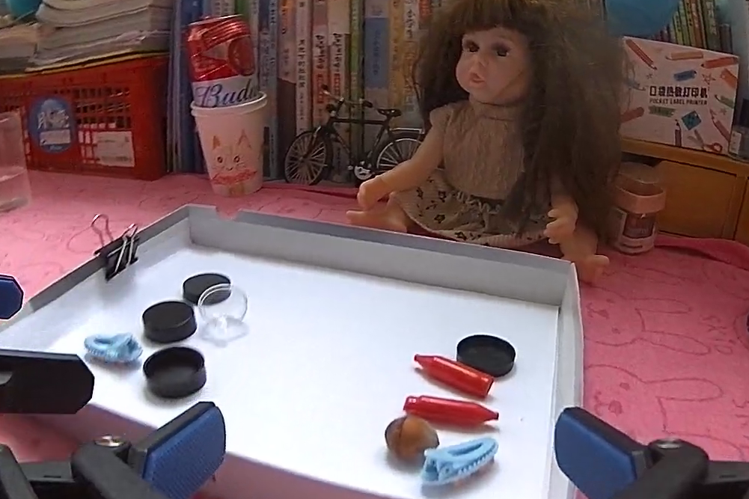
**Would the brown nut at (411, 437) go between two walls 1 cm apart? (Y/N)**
N.

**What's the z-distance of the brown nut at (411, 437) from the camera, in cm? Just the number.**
24

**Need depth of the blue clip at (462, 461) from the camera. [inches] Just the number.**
9

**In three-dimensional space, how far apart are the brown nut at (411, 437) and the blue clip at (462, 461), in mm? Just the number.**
25

